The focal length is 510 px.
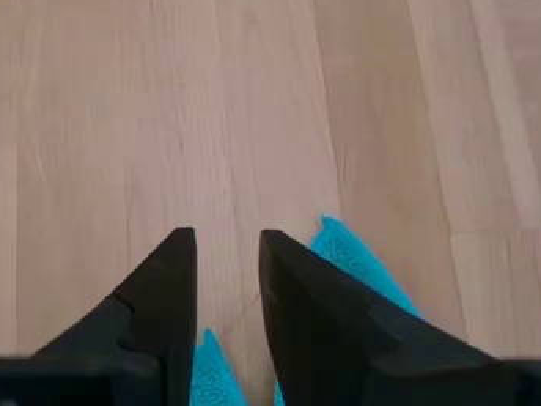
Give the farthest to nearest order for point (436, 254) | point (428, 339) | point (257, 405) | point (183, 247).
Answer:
point (436, 254)
point (257, 405)
point (183, 247)
point (428, 339)

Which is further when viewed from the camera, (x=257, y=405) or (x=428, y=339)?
(x=257, y=405)

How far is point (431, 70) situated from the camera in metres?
0.252

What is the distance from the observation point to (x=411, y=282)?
23.1 centimetres

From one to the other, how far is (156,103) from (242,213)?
6.2 cm

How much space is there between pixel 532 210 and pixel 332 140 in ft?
0.310

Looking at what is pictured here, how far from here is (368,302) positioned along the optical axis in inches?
3.02

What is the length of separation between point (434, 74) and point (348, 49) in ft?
0.139

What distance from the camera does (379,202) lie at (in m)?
0.235

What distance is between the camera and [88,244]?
0.205 m

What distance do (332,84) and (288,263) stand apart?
167mm

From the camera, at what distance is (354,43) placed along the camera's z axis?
247 mm

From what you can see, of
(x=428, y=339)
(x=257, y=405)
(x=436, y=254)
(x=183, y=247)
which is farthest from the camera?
(x=436, y=254)

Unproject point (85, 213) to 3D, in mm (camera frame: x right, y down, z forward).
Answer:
(-78, 4, 207)

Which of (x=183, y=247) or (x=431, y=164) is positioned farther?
(x=431, y=164)

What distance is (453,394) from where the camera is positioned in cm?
4.8

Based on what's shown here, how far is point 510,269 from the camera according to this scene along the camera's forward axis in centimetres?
24.2

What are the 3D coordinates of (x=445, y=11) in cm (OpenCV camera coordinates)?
(8.4, -9.4, 26.0)

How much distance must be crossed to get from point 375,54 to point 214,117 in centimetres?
8.3

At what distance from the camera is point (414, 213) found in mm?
237

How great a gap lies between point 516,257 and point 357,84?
10.3cm

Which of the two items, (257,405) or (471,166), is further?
(471,166)

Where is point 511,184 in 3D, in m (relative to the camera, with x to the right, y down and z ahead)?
(0.107, -0.009, 0.249)
